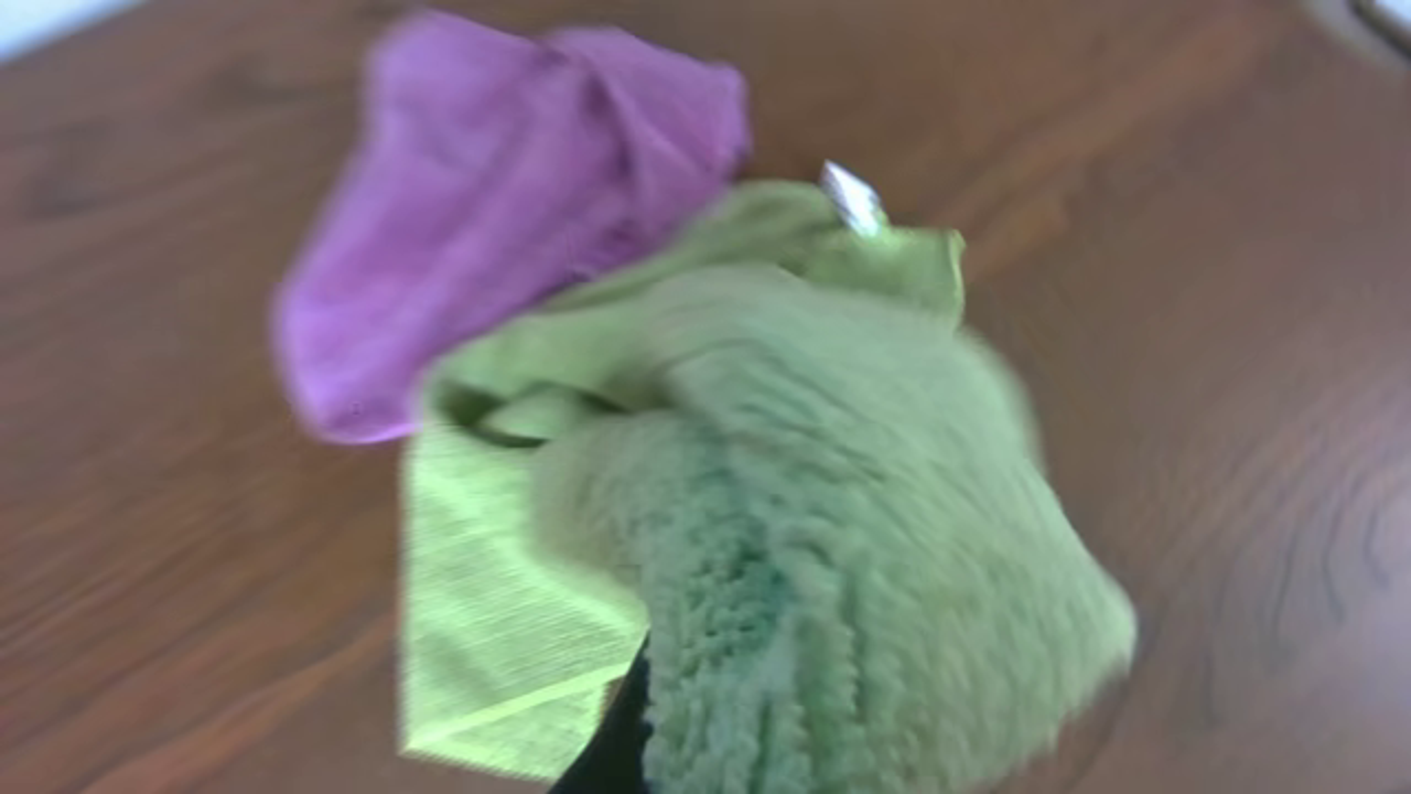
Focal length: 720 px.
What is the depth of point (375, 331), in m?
0.264
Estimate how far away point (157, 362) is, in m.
0.292
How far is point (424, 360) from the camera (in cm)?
26.3
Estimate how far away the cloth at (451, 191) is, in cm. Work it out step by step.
Real span ≈ 17.9 cm
Endpoints: (276, 320), (650, 47)
Span in pixels = sqrt((650 - 276)^2 + (320 - 47)^2) = 463 px
Depth = focal length * real span / span in pixels = 720 * 17.9 / 463 = 27.8 cm
